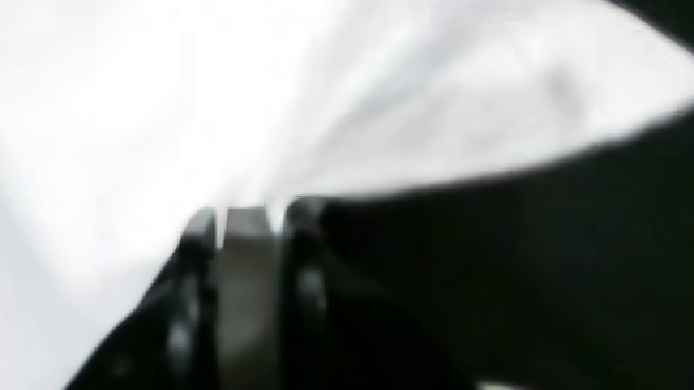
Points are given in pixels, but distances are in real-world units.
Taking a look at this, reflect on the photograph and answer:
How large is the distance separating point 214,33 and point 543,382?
0.109m

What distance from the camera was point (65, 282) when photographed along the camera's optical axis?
0.151 metres

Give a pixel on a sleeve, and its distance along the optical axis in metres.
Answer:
(446, 93), 0.151 metres

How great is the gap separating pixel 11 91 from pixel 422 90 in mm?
92

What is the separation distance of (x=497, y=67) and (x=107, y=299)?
3.78 inches

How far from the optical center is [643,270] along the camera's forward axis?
0.171 m

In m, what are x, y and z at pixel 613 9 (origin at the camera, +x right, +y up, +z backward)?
(0.062, 0.043, -0.181)

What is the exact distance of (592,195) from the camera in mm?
173

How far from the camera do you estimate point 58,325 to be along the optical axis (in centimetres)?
15.0

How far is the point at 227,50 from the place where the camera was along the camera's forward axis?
0.167 m

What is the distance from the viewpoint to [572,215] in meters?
0.171

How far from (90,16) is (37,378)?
0.085m

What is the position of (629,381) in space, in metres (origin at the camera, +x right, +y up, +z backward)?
(0.062, -0.042, -0.165)

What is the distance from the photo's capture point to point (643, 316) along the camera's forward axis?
169 millimetres

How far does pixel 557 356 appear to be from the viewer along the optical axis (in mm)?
164
